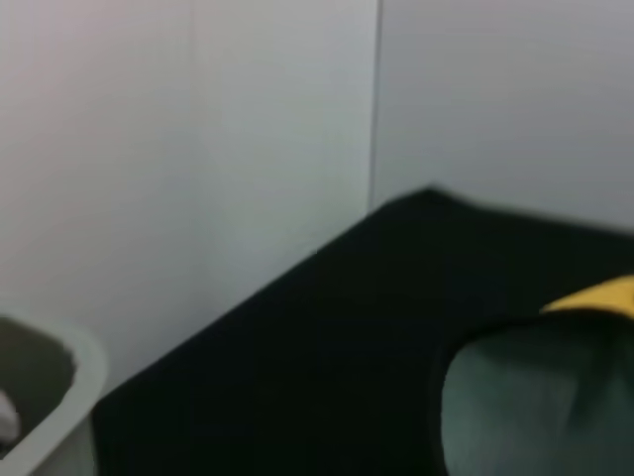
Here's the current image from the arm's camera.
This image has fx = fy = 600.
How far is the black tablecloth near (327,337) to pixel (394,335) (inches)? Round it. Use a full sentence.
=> Measured in 3D, the distance from the black tablecloth near (327,337) to pixel (394,335) is 3 in.
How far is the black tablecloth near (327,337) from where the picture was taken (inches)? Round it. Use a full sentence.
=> The black tablecloth near (327,337) lies at roughly 23 in from the camera.
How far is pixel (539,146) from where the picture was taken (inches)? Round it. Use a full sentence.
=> Pixel (539,146) is at a depth of 35 in.
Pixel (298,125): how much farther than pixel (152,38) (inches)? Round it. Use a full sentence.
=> The depth gap between pixel (152,38) and the farther pixel (298,125) is 10 in.
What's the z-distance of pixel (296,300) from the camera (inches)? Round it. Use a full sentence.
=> From the look of it, pixel (296,300) is 26 in from the camera.
